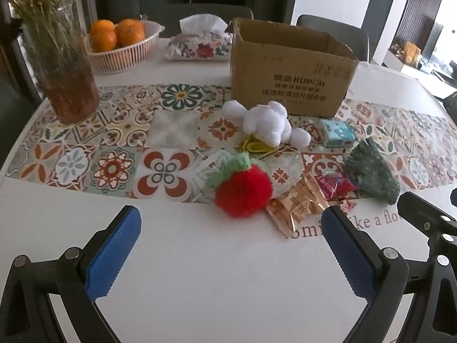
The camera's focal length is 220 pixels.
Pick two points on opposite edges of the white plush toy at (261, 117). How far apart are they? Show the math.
Actual span ≈ 15.6 cm
Endpoints: (228, 100), (309, 142)
Span in pixels = √((309 - 228)² + (142 - 100)²) = 91 px
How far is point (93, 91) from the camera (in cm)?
40.5
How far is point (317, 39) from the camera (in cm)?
44.4
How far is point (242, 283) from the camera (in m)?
0.234
